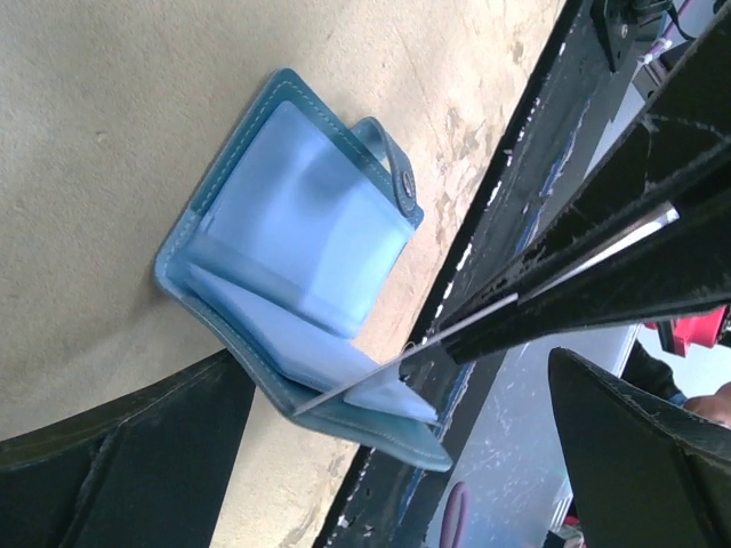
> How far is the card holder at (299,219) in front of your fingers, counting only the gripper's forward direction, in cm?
roughly 6 cm
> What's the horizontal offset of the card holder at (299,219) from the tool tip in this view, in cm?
left: 4 cm
